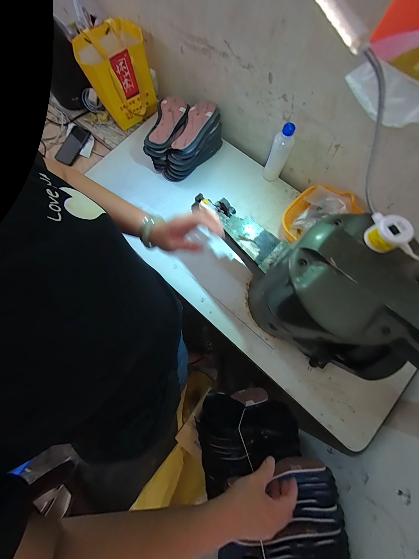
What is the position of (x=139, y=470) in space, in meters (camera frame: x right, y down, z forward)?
(-0.444, 1.206, 1.259)

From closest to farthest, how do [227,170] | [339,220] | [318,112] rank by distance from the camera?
1. [339,220]
2. [318,112]
3. [227,170]

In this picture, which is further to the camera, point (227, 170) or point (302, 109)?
point (227, 170)

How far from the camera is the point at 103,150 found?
0.80 m

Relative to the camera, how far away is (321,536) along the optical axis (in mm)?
390

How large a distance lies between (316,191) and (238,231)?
320 millimetres

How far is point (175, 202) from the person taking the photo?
28.15 inches

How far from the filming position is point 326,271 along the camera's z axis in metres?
0.28

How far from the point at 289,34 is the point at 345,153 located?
27.9 centimetres

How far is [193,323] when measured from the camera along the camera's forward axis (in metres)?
1.35

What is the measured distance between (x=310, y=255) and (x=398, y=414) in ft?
1.82

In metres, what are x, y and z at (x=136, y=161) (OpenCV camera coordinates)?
(-0.264, -0.427, 0.723)

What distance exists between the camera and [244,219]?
1.495ft

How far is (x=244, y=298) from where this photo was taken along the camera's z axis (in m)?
0.60

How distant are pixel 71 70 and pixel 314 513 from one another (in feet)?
4.68

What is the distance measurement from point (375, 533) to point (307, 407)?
22.4 centimetres

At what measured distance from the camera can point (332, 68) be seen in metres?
0.40

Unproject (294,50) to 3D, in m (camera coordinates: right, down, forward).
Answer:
(0.180, -0.487, 0.424)

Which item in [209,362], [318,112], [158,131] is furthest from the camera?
[209,362]

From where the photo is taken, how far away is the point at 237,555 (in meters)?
0.40

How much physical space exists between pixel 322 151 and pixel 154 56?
2.147ft

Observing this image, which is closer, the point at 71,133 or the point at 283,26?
the point at 283,26

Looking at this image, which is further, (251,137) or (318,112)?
(251,137)
